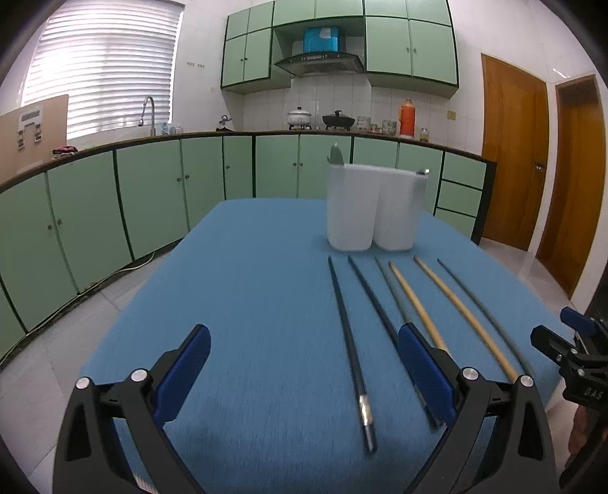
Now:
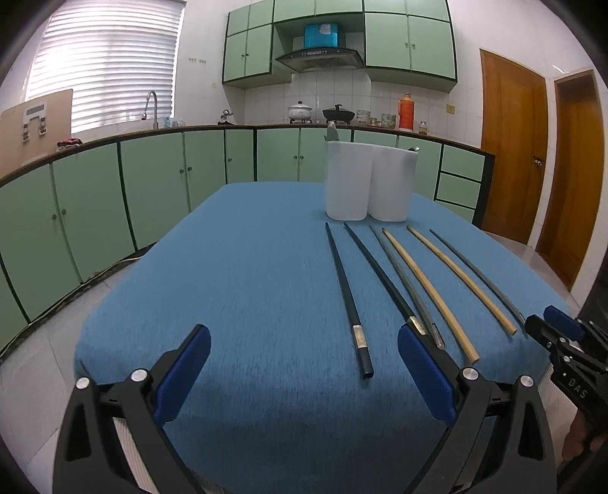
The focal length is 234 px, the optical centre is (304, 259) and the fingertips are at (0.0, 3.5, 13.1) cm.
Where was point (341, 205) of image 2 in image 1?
[345, 234]
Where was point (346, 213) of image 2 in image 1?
[350, 243]
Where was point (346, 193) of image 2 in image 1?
[350, 223]
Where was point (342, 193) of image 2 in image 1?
[346, 222]
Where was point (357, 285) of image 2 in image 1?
[362, 341]
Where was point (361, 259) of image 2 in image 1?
[367, 304]
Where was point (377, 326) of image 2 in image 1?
[383, 393]
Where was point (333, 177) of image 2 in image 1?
[337, 205]
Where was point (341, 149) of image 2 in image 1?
[346, 174]
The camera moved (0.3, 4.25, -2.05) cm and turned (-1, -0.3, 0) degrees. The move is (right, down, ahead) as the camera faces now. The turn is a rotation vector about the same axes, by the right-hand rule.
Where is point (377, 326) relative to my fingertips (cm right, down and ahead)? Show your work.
Same point in image 1: (383, 393)
Lens distortion: too large to triangulate
Depth by eye: about 16.2 cm
Right of the camera: about 5.4 cm
Down from the camera: about 5.0 cm
Offset = (right, down, depth) - fingertips = (5.4, 5.0, 16.2) - (0.0, 3.5, 13.1) = (5.4, 1.5, 3.1) cm
Between the fingers? no
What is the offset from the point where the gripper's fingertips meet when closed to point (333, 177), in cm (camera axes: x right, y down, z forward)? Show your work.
Same point in image 1: (337, 205)
Lens distortion: too large to triangulate
Depth by eye: about 33.2 cm
Right of the camera: about 4.4 cm
Down from the camera: about -12.2 cm
Offset = (right, down, depth) - fingertips = (4.4, -12.2, 33.2) - (0.0, 3.5, 13.1) = (4.4, -15.7, 20.1) cm
Between the fingers? no
